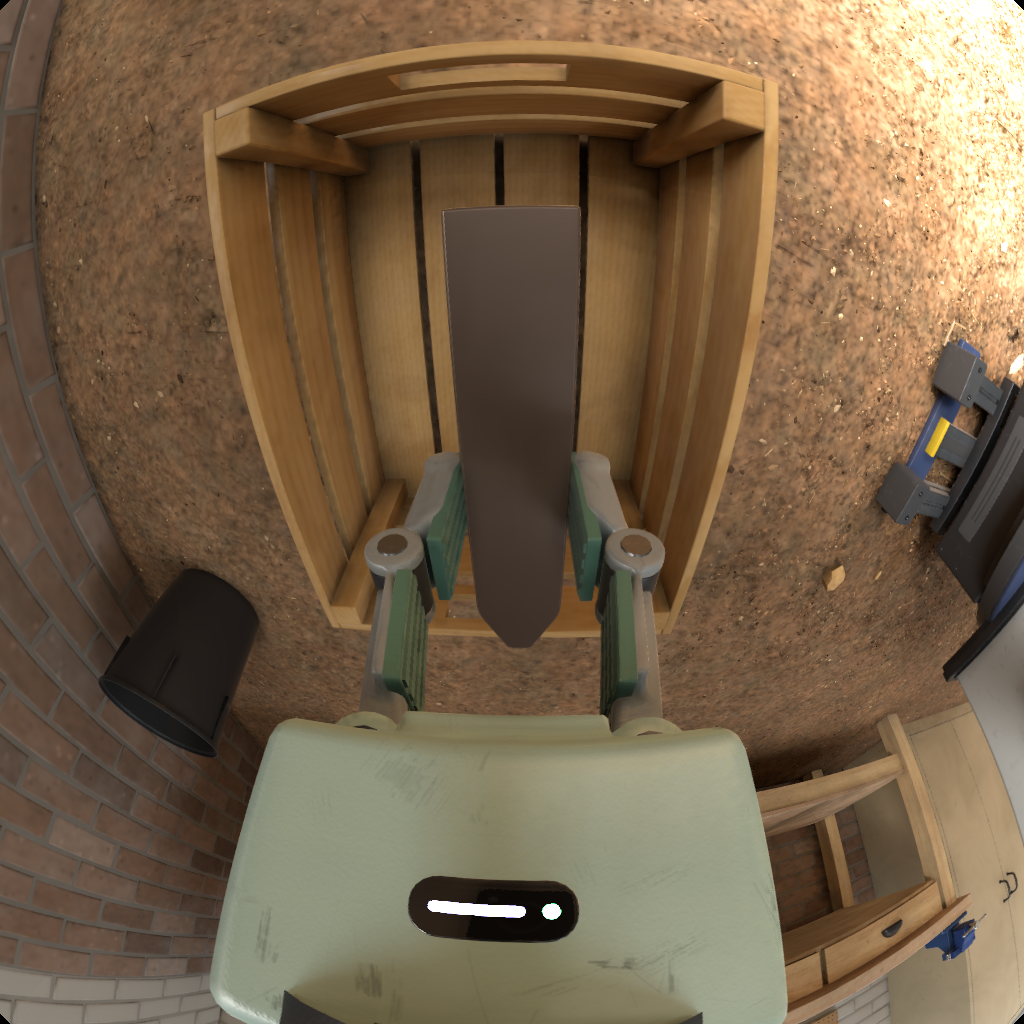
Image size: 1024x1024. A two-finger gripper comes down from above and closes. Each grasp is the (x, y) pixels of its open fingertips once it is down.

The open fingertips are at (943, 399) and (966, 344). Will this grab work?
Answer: Yes

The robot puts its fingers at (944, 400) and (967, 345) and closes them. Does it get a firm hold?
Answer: Yes

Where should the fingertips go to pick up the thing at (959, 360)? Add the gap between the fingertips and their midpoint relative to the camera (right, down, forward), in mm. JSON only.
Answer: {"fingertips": [[949, 402], [970, 347]], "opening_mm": 85, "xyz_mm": [600, -183, 331]}

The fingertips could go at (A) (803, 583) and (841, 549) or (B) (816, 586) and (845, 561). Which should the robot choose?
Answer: B

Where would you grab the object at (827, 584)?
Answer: [[813, 590], [849, 557]]

